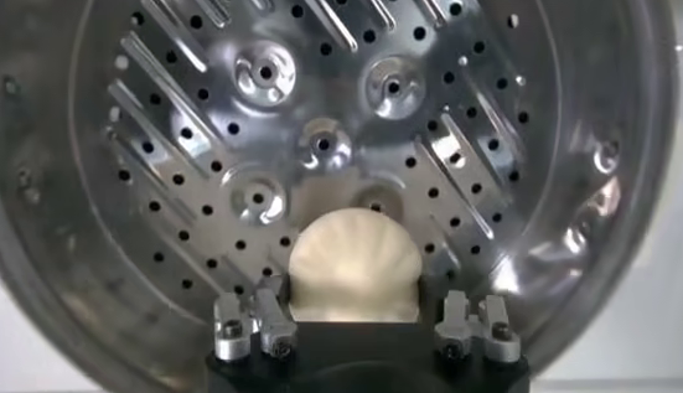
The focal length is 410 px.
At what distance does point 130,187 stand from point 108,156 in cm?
2.2

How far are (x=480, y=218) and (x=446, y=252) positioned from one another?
0.099 ft

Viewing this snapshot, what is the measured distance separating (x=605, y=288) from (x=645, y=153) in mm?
66

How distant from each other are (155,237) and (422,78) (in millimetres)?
189

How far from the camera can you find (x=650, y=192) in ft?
0.604

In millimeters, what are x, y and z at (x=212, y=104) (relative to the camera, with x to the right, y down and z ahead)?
(-74, -53, 230)

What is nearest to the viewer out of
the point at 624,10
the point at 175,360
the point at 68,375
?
the point at 624,10

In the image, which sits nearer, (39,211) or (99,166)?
(39,211)

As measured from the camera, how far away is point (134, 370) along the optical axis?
0.670 ft

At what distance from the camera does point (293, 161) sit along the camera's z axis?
0.796ft

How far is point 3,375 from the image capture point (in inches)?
17.19

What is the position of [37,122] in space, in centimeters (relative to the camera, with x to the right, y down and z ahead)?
(-14.9, -3.7, 19.4)

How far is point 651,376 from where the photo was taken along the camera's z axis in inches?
19.93

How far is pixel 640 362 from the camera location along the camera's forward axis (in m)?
0.500

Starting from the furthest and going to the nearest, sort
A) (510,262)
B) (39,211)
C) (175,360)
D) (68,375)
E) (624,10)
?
(68,375), (510,262), (175,360), (39,211), (624,10)

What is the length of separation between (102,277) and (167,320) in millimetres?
47

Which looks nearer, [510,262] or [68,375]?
[510,262]

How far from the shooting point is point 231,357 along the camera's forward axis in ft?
0.463

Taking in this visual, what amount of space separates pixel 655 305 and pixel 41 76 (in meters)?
0.609

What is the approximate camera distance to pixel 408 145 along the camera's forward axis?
244mm

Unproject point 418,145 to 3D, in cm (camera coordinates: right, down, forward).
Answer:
(4.6, -3.1, 24.4)

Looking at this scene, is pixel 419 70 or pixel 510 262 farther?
pixel 510 262

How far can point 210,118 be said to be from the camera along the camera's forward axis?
0.232 meters
